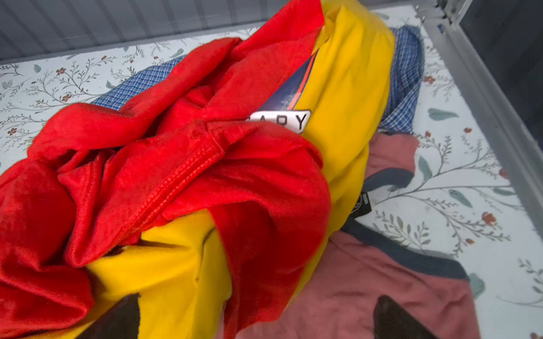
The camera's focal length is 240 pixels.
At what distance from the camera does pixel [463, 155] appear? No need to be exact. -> 10 inches
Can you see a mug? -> nope
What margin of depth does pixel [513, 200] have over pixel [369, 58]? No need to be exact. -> 2 inches
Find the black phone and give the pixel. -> I don't see the black phone anywhere in the frame.
